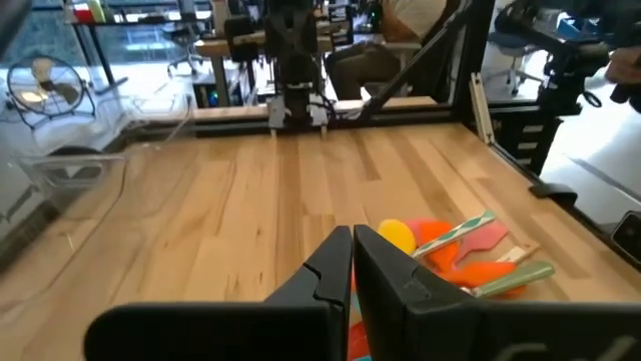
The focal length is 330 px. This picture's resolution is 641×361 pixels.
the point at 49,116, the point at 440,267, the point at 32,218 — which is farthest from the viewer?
the point at 49,116

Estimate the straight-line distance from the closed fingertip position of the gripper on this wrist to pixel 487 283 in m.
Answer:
0.271

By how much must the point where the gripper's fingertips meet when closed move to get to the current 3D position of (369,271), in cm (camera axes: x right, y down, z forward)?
(0.2, 0.3, -2.8)

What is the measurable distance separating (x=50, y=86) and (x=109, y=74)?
100.5 cm

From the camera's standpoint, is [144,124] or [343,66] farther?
[343,66]

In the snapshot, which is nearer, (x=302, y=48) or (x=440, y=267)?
(x=440, y=267)

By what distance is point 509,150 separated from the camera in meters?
0.755

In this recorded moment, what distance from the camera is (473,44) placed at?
636mm

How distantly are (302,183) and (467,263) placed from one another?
0.270m

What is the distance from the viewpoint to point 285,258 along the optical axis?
0.387 meters

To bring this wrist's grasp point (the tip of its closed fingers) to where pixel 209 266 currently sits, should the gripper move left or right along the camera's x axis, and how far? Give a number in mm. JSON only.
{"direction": "left", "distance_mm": 142}

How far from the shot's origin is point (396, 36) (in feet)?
6.566

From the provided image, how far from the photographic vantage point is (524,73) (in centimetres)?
336.8

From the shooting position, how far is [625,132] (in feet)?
8.395

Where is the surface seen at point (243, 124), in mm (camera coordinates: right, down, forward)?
(-172, -128, 710)

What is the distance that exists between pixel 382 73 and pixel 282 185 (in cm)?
175.0

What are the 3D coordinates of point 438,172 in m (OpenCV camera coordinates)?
(0.194, -0.018, 0.544)

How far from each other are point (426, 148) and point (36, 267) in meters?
0.611

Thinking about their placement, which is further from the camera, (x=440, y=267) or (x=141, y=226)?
(x=141, y=226)

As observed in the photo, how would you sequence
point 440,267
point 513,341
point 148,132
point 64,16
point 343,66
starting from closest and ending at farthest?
point 513,341, point 440,267, point 148,132, point 343,66, point 64,16

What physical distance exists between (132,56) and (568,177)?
4695 mm

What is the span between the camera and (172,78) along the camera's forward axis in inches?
158.14

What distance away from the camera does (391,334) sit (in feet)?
0.217

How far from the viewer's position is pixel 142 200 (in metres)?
0.497

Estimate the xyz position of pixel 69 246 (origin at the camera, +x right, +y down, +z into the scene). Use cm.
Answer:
(-32.5, 8.0, 41.3)

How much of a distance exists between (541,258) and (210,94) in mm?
2403

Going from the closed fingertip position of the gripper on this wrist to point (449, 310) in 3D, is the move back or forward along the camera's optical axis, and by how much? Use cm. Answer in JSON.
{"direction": "back", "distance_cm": 6.6}
